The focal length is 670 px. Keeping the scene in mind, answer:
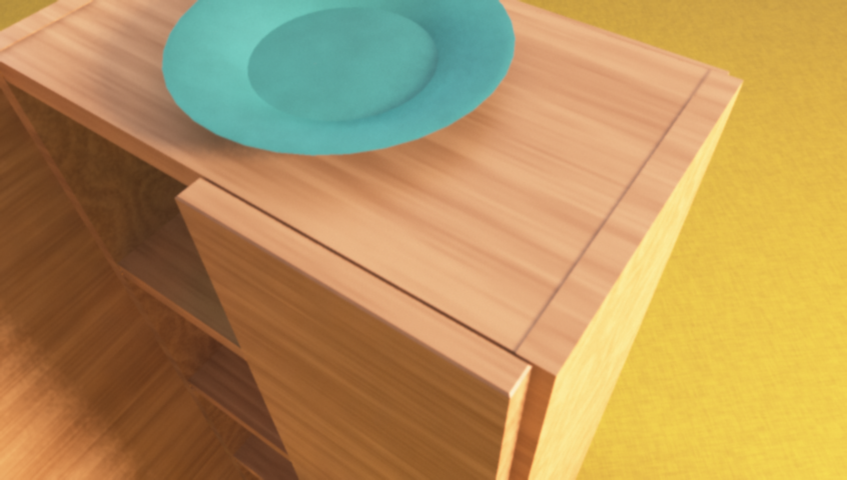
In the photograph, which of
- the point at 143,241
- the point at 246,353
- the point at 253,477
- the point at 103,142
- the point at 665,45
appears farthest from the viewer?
the point at 665,45

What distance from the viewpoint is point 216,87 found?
0.297 metres

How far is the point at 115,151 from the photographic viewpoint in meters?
0.424

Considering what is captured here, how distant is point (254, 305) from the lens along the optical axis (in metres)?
0.301

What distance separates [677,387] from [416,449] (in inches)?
30.58

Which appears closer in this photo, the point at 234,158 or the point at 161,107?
the point at 234,158

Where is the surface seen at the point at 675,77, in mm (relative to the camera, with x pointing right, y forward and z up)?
(119, 314, 76)

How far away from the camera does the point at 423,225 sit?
0.845 ft

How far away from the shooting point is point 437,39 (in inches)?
12.94

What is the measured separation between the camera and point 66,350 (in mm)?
468

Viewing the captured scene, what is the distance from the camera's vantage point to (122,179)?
0.438 metres

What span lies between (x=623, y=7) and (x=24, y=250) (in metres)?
1.523

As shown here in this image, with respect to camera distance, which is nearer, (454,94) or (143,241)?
(454,94)

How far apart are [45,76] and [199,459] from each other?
18.63 inches

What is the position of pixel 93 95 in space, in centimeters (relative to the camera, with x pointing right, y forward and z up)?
(-15.5, 31.4, 6.8)

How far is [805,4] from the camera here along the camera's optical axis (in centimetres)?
160.9

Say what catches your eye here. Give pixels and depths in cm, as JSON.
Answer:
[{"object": "plate", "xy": [335, 69], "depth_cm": 31.6}]

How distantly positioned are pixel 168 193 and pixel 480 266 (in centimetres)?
31.3
